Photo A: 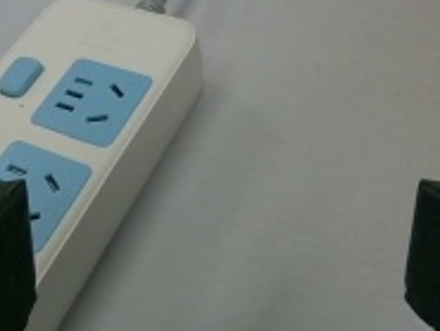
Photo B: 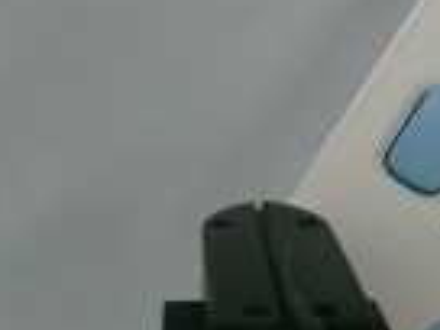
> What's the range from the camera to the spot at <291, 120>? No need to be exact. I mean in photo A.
About 21 centimeters
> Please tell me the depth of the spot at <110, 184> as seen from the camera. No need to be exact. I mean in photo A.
About 17 centimeters
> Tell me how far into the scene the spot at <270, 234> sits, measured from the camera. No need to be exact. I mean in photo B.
About 10 centimeters
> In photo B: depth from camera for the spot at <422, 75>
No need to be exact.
About 13 centimeters
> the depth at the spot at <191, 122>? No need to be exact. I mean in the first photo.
About 22 centimeters
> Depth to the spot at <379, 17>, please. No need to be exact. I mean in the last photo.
About 16 centimeters
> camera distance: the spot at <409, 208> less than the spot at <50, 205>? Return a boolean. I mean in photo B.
True
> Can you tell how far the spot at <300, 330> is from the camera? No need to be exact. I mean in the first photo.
About 16 centimeters
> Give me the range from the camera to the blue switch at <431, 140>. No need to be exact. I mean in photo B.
About 12 centimeters
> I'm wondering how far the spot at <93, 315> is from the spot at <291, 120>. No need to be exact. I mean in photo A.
About 11 centimeters
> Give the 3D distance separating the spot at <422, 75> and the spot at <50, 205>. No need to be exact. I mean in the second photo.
About 9 centimeters
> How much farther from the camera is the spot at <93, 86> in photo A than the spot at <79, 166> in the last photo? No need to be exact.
3 centimeters
